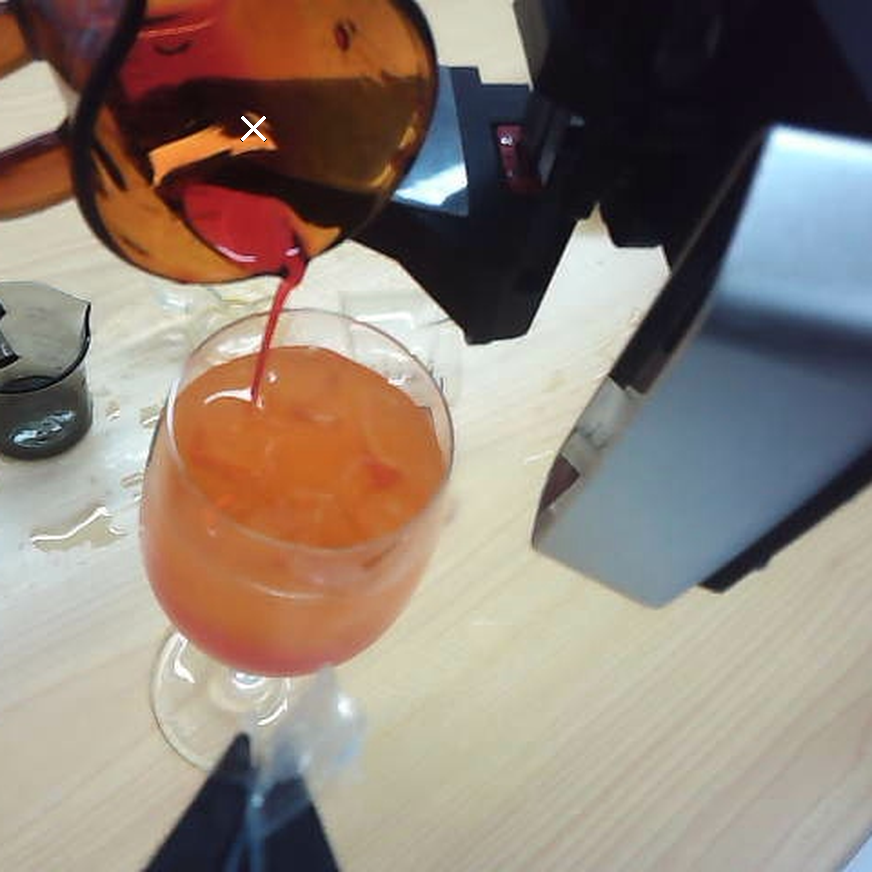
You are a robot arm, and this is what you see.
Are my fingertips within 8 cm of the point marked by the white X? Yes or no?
no

